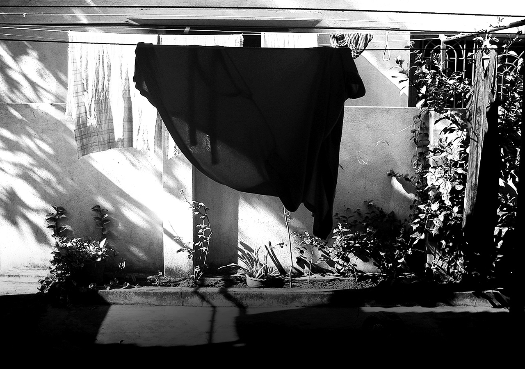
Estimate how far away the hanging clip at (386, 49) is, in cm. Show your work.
Edge pixels: (386, 31), (386, 61)
Real size ≈ 36.2 cm
Size in the image = 61 − 31 = 30 px
Focal length ≈ 490 px
Distance = focal length × real size ÷ size in the image = 490 × 36.2 ÷ 30 = 591.3 cm
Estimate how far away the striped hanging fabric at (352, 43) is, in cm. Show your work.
Edge pixels: (329, 38), (372, 38)
Real size ≈ 37.6 cm
Size in the image = 372 − 329 = 43 px
Distance = focal length × real size ÷ size in the image = 490 × 37.6 ÷ 43 = 428.5 cm
